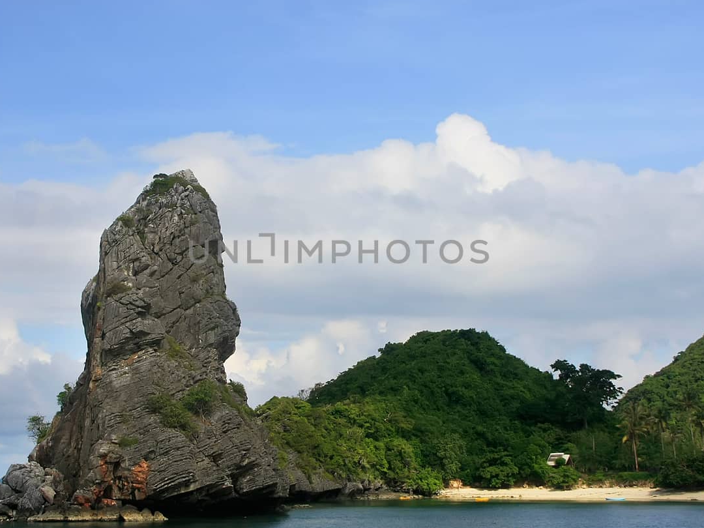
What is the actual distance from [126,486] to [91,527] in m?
4.37

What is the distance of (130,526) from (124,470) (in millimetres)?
4260

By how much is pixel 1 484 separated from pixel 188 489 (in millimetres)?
18707

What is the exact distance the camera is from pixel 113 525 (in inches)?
2629

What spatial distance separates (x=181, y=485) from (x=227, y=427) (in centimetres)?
687

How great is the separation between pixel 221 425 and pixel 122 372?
959 centimetres

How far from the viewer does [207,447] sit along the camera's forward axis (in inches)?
2815

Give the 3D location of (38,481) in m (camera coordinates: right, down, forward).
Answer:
(-26.79, 18.57, 73.48)

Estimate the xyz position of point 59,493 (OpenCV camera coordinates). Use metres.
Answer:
(-24.70, 19.37, 72.78)

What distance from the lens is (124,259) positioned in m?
79.3

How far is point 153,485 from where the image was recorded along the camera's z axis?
6823cm

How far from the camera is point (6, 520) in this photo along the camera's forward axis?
73178mm

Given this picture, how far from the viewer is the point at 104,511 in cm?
6969

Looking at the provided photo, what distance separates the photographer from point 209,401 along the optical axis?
74567 millimetres

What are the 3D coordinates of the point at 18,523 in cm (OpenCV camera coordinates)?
(-2761, 2147, 7133)

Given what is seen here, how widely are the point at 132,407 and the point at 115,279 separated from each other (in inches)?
498

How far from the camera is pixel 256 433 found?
261 ft

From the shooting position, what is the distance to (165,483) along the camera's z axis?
68366mm
